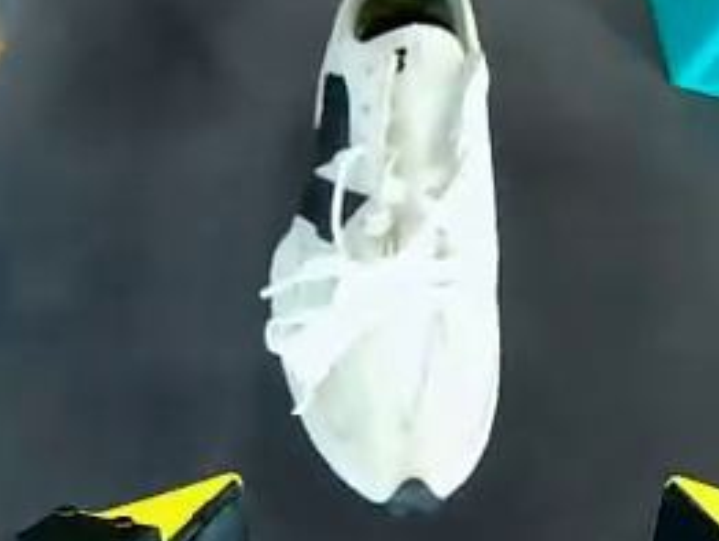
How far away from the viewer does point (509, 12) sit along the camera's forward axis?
482 millimetres

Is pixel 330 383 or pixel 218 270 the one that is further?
pixel 218 270

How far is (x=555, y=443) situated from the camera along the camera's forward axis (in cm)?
35.4

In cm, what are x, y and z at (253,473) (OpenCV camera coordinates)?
(-7.0, 12.7, 34.6)

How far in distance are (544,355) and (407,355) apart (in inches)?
6.78

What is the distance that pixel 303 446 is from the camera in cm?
35.3

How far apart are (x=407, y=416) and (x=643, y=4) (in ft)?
1.659

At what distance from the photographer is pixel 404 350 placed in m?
0.240

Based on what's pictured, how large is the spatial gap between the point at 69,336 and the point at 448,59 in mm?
310

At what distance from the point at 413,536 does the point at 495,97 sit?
0.337 m

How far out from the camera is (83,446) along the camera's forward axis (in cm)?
34.8

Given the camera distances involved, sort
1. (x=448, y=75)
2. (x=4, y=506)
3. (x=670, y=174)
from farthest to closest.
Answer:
(x=670, y=174) > (x=4, y=506) > (x=448, y=75)

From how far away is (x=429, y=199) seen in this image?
241mm

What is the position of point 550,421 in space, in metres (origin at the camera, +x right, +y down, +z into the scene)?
(0.124, 0.101, 0.359)

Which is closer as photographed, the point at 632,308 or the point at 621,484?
the point at 621,484

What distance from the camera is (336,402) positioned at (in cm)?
24.9

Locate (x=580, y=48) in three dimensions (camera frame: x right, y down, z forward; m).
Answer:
(0.195, -0.205, 0.471)

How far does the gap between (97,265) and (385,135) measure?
25.4 cm

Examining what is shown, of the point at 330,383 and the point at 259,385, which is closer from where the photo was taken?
the point at 330,383

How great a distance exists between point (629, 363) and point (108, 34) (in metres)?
0.519

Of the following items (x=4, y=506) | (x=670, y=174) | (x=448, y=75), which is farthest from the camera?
(x=670, y=174)

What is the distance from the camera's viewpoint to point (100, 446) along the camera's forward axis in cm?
34.8

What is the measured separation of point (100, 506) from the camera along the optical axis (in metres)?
0.334
